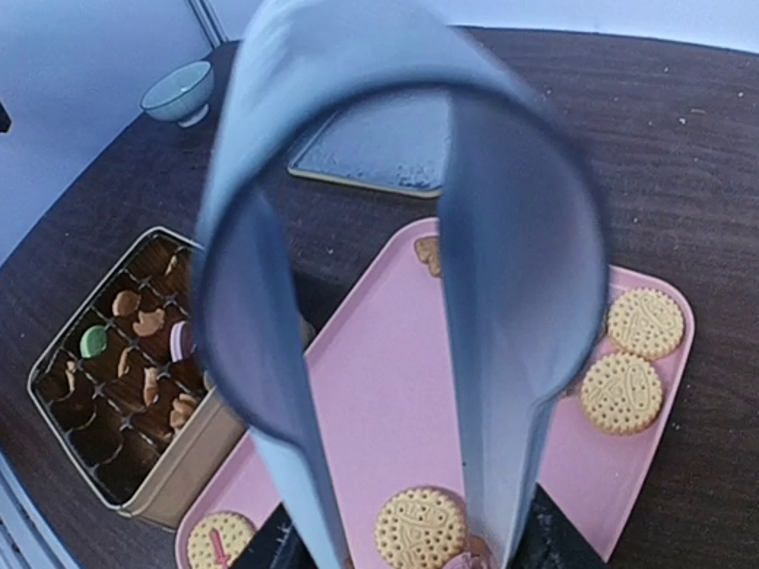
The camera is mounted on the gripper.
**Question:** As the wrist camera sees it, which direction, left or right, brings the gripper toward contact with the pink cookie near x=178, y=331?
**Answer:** left

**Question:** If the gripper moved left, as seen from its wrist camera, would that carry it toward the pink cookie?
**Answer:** yes

